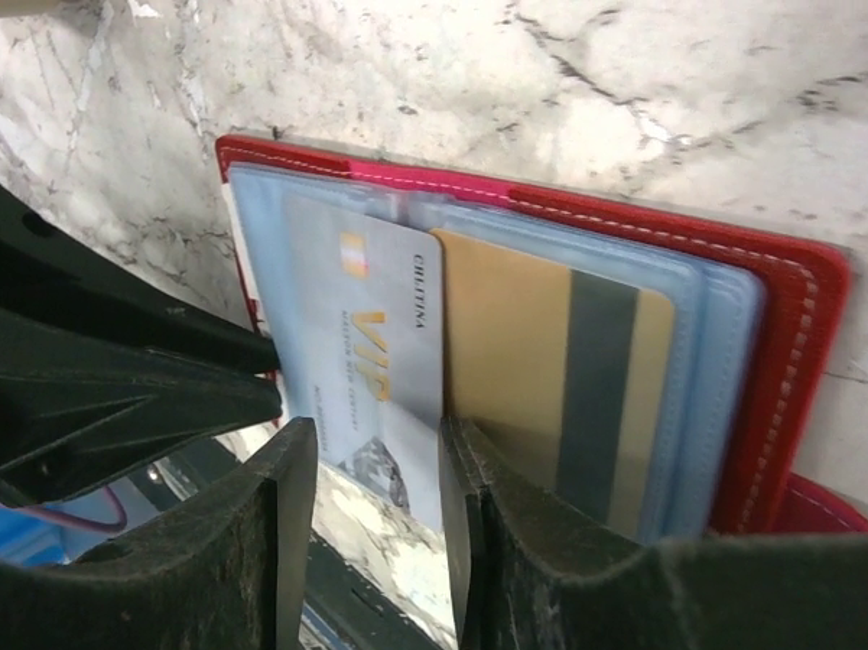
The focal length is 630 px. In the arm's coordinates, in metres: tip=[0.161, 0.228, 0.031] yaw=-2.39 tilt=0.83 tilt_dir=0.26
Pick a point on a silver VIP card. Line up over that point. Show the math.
Silver VIP card: at (367, 263)
Spot straight below the gripper: (424, 401)
Error right in the picture ≈ -0.017 m
Error up in the picture ≈ 0.033 m
Picture right, in the arm's axes = (cos(yaw), sin(yaw)) = (cos(-2.39), sin(-2.39)) = (-0.731, -0.683)
Picture up, in the arm's axes = (-sin(yaw), cos(yaw)) = (0.683, -0.731)
Move = error right × picture right + error up × picture up = -0.017 × (-0.731, -0.683) + 0.033 × (0.683, -0.731) = (0.035, -0.013) m
Goal = tip + move = (0.161, 0.228) + (0.035, -0.013) = (0.196, 0.215) m
Distance to move = √(0.035² + (-0.013)²) = 0.037 m
Lined up before moving (within 0.02 m)? 0.037 ≥ 0.02, so no
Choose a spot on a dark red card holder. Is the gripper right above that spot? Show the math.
Dark red card holder: at (767, 501)
Spot straight below the gripper: (424, 401)
Error right in the picture ≈ 0.078 m
Error up in the picture ≈ 0.013 m, after correcting for the viewing angle (in raw pixels, the point is below the landing spot)
Picture right, in the arm's axes = (cos(yaw), sin(yaw)) = (cos(-2.39), sin(-2.39)) = (-0.731, -0.683)
Picture up, in the arm's axes = (-sin(yaw), cos(yaw)) = (0.683, -0.731)
Move = error right × picture right + error up × picture up = 0.078 × (-0.731, -0.683) + 0.013 × (0.683, -0.731) = (-0.048, -0.063) m
Goal = tip + move = (0.161, 0.228) + (-0.048, -0.063) = (0.113, 0.165) m
Distance to move = √((-0.048)² + (-0.063)²) = 0.079 m
Lined up (within 0.02 m)? 0.079 ≥ 0.02, so no
